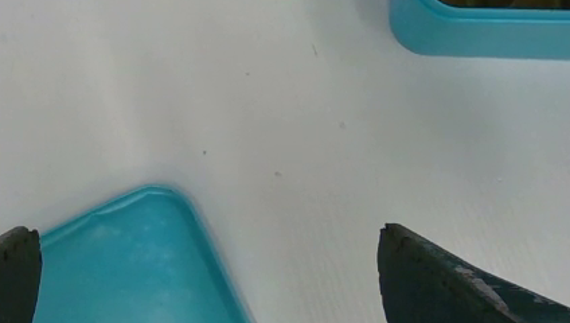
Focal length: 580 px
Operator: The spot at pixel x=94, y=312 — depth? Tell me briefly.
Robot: Looking through the camera, the spot at pixel x=94, y=312 is about 30.6 centimetres away.
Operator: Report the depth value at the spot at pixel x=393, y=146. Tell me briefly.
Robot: From the viewpoint of this photo, the spot at pixel x=393, y=146 is 31.8 centimetres away.
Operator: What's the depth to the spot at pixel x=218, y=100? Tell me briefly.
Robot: The spot at pixel x=218, y=100 sits 32.2 centimetres from the camera.
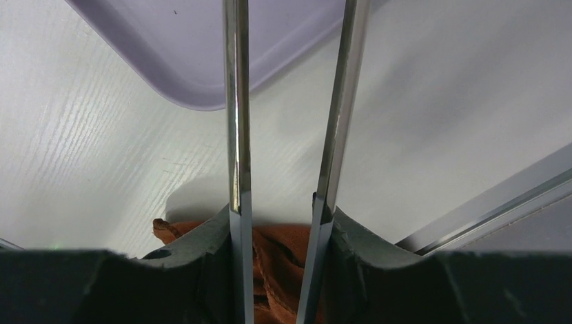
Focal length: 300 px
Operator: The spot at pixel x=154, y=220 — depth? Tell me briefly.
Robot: Looking through the camera, the spot at pixel x=154, y=220 is about 21.6 centimetres away.
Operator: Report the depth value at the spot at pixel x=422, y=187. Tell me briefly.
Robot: From the viewpoint of this photo, the spot at pixel x=422, y=187 is 18.8 centimetres away.
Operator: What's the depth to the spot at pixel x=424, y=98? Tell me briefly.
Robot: The spot at pixel x=424, y=98 sits 15.5 centimetres from the camera.
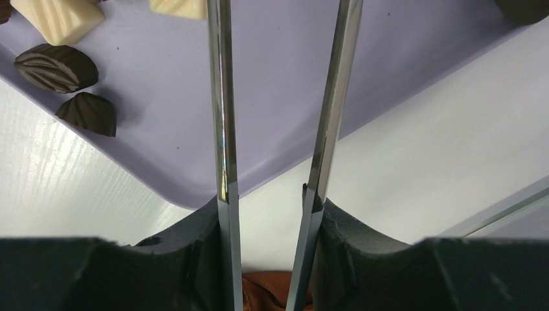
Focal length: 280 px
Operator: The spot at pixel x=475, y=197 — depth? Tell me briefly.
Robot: Looking through the camera, the spot at pixel x=475, y=197 is about 19.4 centimetres away.
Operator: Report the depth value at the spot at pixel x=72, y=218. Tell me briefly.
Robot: From the viewpoint of this photo, the spot at pixel x=72, y=218 is 23.8 centimetres away.
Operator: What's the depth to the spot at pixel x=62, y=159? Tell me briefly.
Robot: The spot at pixel x=62, y=159 sits 19.9 centimetres from the camera.
